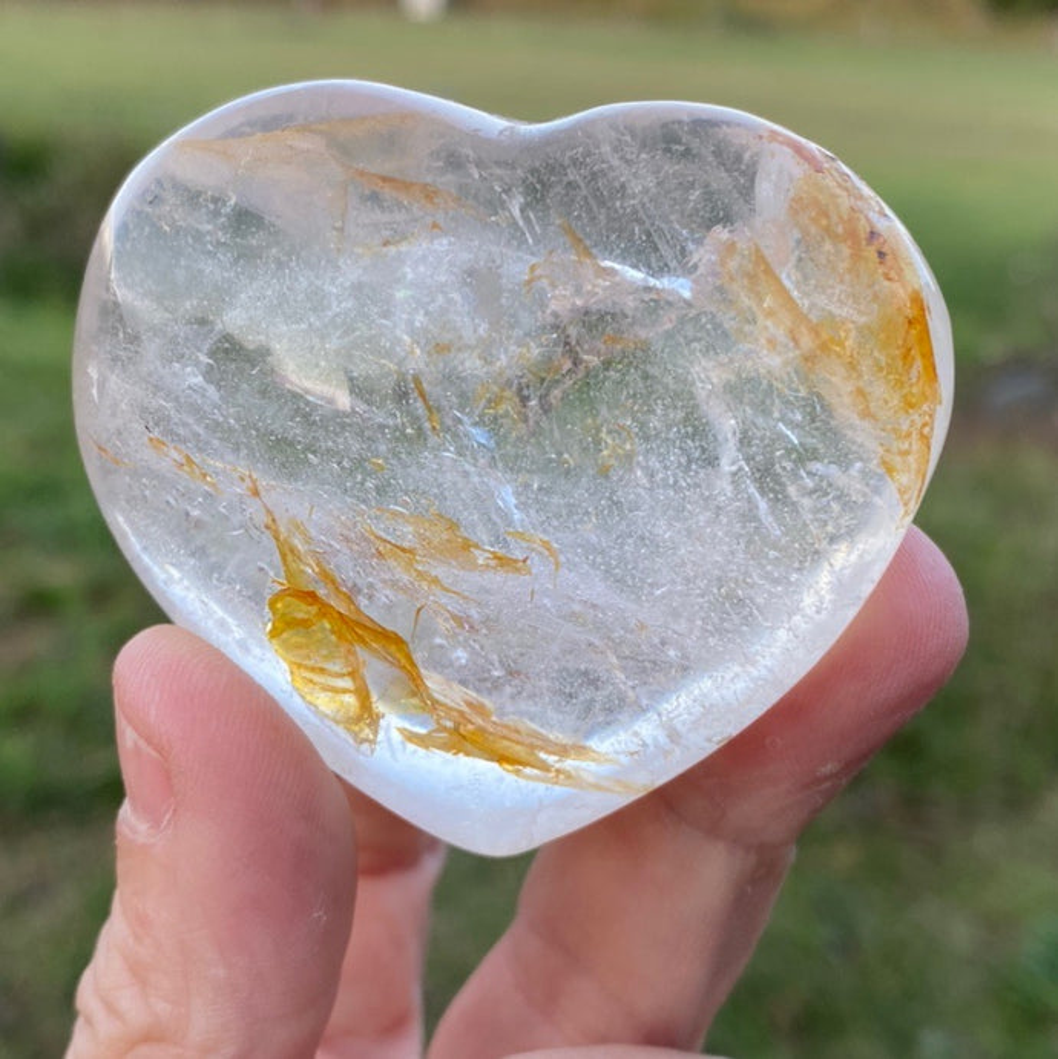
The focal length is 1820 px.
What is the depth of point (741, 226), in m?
0.15
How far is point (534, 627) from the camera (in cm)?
15.6
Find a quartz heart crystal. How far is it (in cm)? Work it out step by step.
Pixel: (505, 432)
Endpoints: (75, 377), (922, 481)
Apparent span = sqrt((922 - 75)^2 + (481 - 377)^2) = 853 px
True span ≈ 7.3 cm
Distance = focal length * true span / apparent span = 1820 * 7.3 / 853 = 15.6 cm
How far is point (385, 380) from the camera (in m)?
0.15
